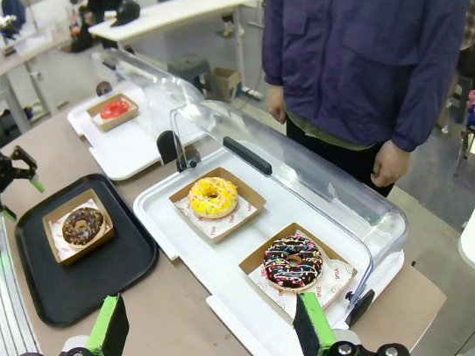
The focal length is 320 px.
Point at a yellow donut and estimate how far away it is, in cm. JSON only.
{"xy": [214, 196], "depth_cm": 61.1}
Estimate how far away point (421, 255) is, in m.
1.39
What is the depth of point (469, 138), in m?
1.73
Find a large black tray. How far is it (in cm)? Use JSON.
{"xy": [67, 293], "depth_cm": 51.7}
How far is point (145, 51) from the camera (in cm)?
330.6
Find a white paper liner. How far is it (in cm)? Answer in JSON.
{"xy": [336, 274], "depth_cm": 47.9}
